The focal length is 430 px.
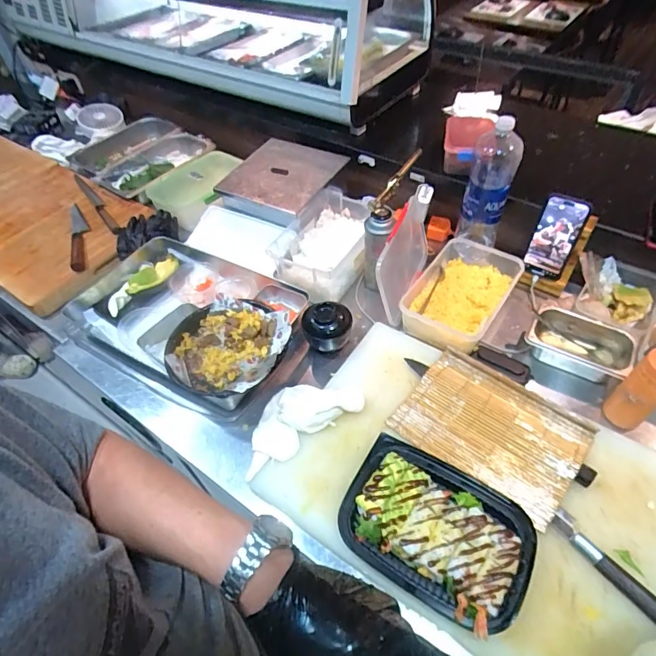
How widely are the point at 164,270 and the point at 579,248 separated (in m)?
0.85

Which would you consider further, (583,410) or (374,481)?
(583,410)

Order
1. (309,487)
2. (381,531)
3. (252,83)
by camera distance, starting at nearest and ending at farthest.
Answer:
(381,531), (309,487), (252,83)

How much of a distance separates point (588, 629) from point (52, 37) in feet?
6.18

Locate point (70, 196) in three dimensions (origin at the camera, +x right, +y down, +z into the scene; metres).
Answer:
(-0.675, -0.344, 1.126)

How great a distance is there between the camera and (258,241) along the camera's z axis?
1044 mm

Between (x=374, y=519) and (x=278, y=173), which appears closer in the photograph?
(x=374, y=519)

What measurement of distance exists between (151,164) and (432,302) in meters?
0.89

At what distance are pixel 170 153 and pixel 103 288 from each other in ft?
1.84

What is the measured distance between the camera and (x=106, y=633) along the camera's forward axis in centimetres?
23.3

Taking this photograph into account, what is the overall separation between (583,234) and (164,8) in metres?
1.37

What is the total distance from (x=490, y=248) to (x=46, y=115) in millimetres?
1490

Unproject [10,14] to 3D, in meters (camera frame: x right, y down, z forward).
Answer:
(-0.991, -0.977, 1.339)

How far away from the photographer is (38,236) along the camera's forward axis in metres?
1.02

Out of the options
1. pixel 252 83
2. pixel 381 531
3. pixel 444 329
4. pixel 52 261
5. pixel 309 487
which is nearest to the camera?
pixel 381 531

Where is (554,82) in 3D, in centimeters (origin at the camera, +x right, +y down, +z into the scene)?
(105.7, -114.6, 200.8)

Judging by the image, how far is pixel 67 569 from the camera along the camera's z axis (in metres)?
0.23

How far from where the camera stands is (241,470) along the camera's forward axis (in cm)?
69.2

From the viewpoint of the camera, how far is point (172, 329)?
0.83m

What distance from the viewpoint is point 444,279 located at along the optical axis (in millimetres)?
879

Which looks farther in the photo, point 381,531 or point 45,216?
point 45,216

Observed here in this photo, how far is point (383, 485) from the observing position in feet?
2.02

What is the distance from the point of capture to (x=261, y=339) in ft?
2.52
